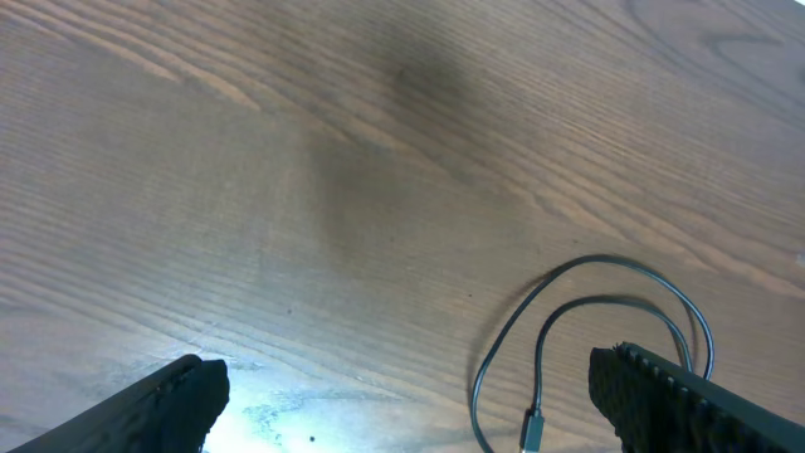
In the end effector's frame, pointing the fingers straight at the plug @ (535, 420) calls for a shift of 10.6 cm to the right and 21.6 cm down.
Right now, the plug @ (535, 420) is 28.8 cm from the gripper tips.
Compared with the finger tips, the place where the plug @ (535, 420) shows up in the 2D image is lower.
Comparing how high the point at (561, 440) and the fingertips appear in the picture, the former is lower.
